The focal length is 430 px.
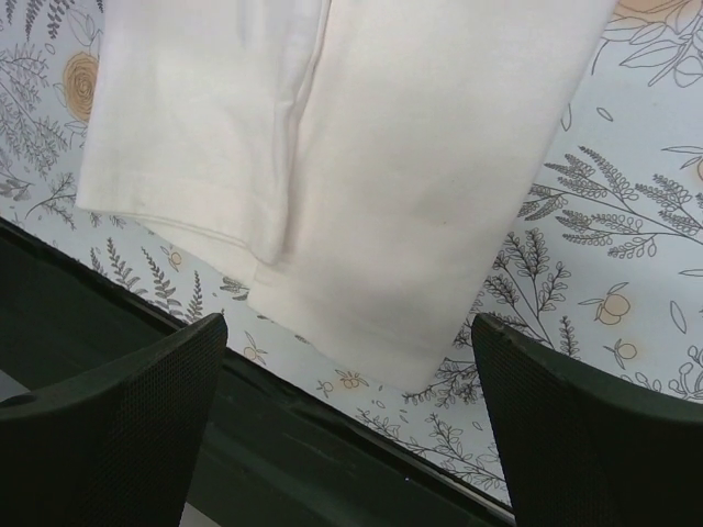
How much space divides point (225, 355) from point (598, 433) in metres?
0.23

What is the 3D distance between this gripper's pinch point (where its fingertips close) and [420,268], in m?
0.07

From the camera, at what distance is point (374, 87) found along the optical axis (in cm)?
19.3

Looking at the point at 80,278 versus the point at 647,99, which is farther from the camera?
the point at 80,278

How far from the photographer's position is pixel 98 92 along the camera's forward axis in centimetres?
23.3

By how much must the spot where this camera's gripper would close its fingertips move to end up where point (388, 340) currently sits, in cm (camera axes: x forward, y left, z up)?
(6.9, -2.0, -1.7)

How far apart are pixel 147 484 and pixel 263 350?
0.517ft

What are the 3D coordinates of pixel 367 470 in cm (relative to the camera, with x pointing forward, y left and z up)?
(24.4, -0.9, -11.5)

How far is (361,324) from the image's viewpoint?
222 mm

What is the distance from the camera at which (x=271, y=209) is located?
205 millimetres

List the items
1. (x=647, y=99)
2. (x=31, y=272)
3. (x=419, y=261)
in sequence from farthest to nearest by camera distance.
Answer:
(x=31, y=272)
(x=419, y=261)
(x=647, y=99)

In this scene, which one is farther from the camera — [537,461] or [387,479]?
[387,479]

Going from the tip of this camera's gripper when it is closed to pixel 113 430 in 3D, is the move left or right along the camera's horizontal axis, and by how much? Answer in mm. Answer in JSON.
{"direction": "left", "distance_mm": 43}

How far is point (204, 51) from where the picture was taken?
0.727 feet

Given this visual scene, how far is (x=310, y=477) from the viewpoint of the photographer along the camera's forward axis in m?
0.26

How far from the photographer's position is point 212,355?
0.14 m

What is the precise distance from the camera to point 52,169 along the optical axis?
0.937 ft

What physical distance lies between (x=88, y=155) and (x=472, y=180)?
20.6 centimetres

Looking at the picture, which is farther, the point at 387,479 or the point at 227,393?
the point at 227,393

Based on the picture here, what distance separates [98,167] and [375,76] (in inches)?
6.41

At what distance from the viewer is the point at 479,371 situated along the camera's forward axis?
0.14 m

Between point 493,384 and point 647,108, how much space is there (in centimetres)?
11.9

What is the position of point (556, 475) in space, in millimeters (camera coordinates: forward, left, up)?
(88, -42, -43)

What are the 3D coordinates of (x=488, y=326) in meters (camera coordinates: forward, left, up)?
(0.133, -0.042, -0.018)

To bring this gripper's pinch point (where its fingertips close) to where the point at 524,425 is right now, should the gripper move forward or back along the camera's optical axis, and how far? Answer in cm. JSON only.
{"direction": "back", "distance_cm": 4.5}

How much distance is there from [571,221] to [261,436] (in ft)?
0.70

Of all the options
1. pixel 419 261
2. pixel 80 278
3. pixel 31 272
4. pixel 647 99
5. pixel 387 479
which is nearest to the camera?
pixel 647 99
